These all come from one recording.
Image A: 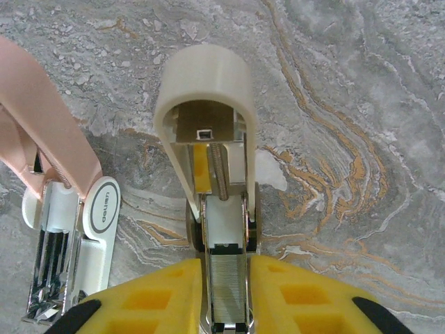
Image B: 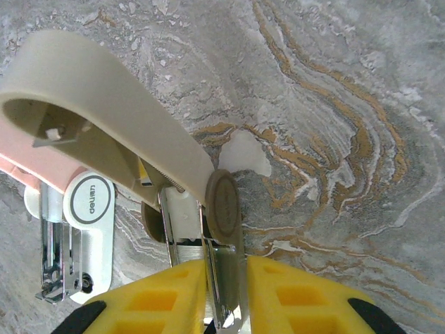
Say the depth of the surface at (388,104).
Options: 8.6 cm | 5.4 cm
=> 8.6 cm
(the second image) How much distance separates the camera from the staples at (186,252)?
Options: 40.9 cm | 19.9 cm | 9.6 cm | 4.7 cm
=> 9.6 cm
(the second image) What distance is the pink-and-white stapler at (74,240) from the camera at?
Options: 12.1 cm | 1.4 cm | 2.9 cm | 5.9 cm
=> 12.1 cm
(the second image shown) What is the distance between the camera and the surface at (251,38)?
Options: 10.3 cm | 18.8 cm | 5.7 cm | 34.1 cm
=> 10.3 cm
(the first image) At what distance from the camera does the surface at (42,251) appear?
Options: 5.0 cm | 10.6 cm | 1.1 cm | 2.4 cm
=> 10.6 cm
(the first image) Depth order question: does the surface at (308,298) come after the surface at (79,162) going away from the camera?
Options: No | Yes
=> No
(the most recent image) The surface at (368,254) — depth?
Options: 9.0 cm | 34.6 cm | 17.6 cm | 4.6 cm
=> 9.0 cm
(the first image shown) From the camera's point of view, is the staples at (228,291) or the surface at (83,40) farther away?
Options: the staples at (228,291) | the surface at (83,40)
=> the surface at (83,40)
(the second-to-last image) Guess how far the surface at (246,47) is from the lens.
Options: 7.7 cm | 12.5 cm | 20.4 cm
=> 12.5 cm
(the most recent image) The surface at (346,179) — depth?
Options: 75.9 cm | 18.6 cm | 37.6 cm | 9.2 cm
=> 9.2 cm
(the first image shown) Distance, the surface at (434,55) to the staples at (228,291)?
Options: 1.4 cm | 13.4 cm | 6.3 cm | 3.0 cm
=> 13.4 cm
